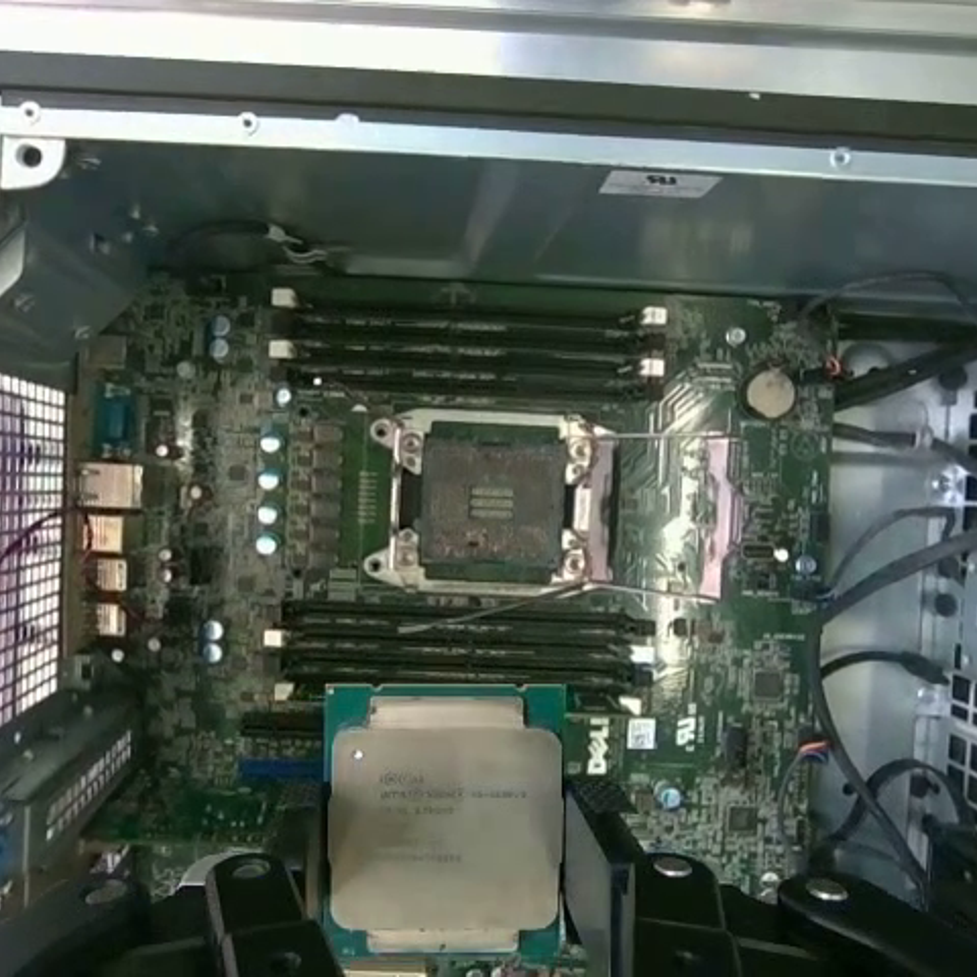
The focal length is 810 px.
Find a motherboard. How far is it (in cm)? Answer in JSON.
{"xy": [355, 479], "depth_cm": 33.8}
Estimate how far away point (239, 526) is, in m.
0.34
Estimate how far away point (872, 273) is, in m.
0.30
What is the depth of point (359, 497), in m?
0.34
